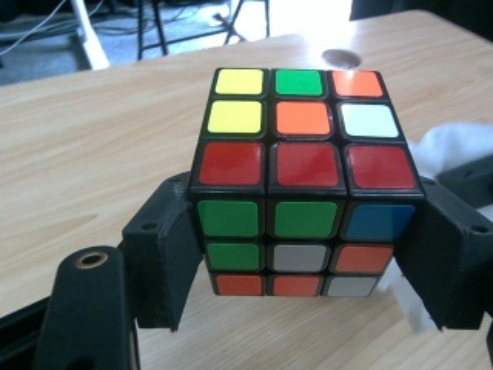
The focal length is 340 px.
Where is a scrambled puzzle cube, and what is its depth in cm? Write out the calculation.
Pixel: (305, 190)
Edge pixels: (190, 181), (419, 181)
Span in the image = 419 - 190 = 229 px
True span ~ 5.2 cm
Distance from the camera = focal length * true span / span in the image = 340 * 5.2 / 229 = 7.7 cm
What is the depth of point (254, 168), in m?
0.08
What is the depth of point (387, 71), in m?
0.40
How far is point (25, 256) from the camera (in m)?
0.21
